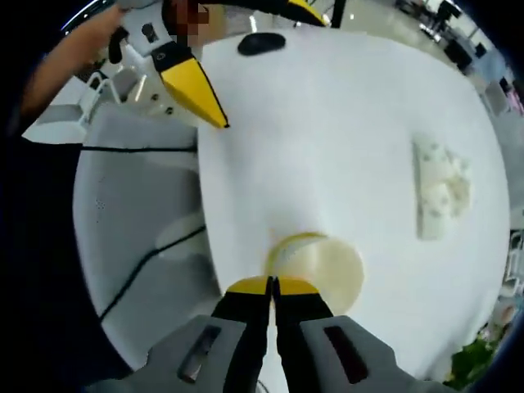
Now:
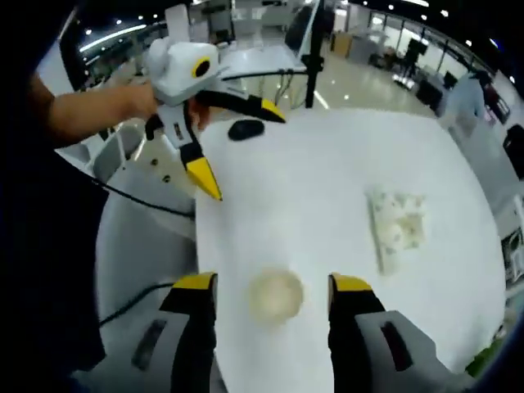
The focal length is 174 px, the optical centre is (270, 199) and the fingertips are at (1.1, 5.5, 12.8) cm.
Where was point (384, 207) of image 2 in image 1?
[434, 159]
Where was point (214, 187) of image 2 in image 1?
[214, 108]
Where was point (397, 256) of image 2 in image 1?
[443, 221]
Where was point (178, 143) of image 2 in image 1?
[148, 48]
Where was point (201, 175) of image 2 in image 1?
[187, 89]
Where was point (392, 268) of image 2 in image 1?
[436, 233]
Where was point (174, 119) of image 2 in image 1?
[145, 20]
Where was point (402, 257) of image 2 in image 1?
[448, 224]
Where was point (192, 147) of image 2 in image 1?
[171, 47]
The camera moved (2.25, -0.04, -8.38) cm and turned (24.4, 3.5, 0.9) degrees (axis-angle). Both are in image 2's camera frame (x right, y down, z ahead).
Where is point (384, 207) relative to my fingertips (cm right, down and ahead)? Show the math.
Match in image 1: (434, 159)
Lens distortion: too large to triangulate
Depth: about 27.7 cm
Right of the camera: about 21.4 cm
Down from the camera: about 1.6 cm
From the fingertips = (right, down, depth) - fingertips = (21.4, 1.6, 27.7) - (1.1, 5.5, 12.8) = (20.3, -3.9, 14.9) cm
Between the fingers? no
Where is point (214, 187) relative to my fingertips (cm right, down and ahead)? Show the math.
Match in image 1: (214, 108)
Lens distortion: too large to triangulate
Depth: about 16.4 cm
Right of the camera: about -5.6 cm
Down from the camera: about -1.2 cm
From the fingertips = (right, down, depth) - fingertips = (-5.6, -1.2, 16.4) - (1.1, 5.5, 12.8) = (-6.7, -6.7, 3.6) cm
Between the fingers? no
